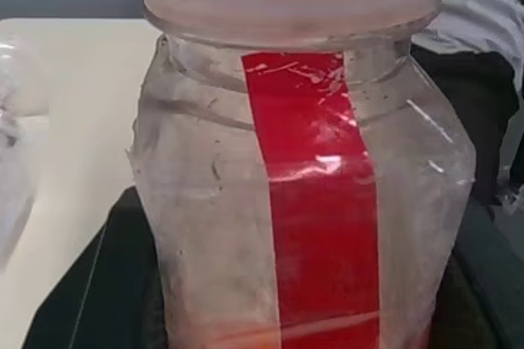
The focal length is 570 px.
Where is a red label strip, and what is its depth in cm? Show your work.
Pixel: (313, 225)
Endpoints: (276, 271), (378, 260)
Size in pixels = sqrt((378 - 276)^2 + (271 - 260)^2) = 103 px
Actual size ≈ 1.1 cm
Depth = focal length * actual size / size in pixels = 570 * 1.1 / 103 = 6.1 cm
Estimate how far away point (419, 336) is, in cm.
6.7
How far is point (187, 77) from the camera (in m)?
0.07
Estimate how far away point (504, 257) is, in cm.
6.6
